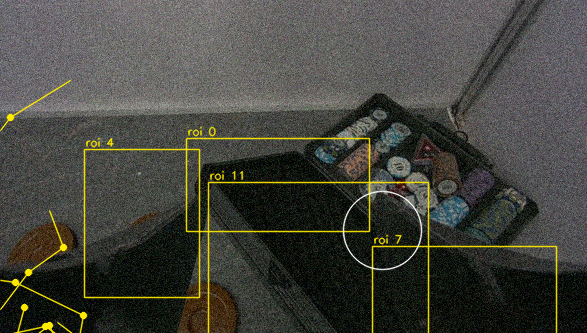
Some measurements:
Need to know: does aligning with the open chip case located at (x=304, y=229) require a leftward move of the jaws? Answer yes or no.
no

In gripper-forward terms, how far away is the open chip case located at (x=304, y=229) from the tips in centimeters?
11.0

